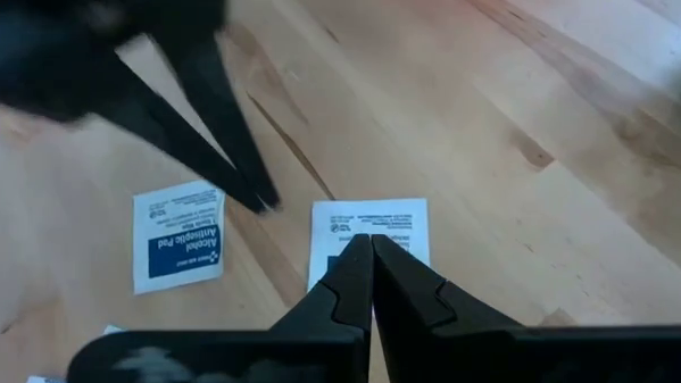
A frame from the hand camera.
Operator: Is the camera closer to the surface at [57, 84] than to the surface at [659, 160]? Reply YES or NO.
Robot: YES
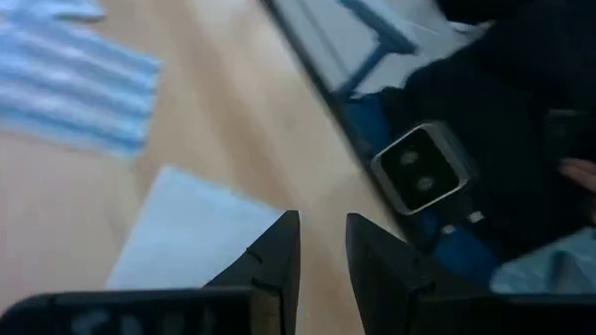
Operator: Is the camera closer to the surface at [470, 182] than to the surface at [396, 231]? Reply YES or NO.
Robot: YES
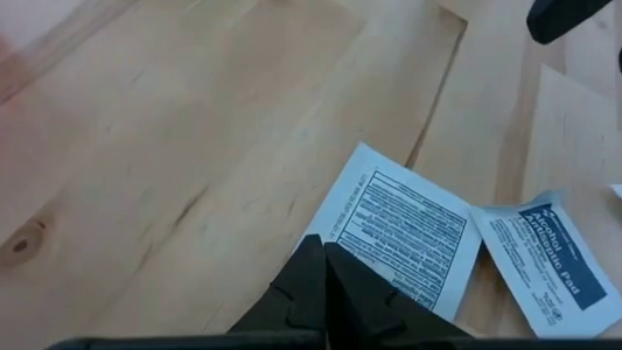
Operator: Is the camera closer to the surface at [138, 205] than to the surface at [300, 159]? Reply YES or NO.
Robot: YES
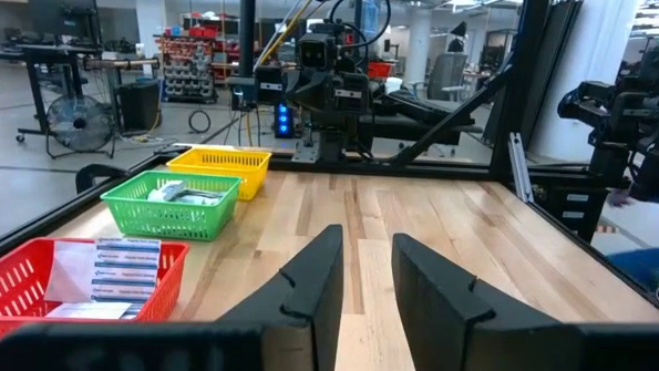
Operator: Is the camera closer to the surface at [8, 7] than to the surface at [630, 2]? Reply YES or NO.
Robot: NO
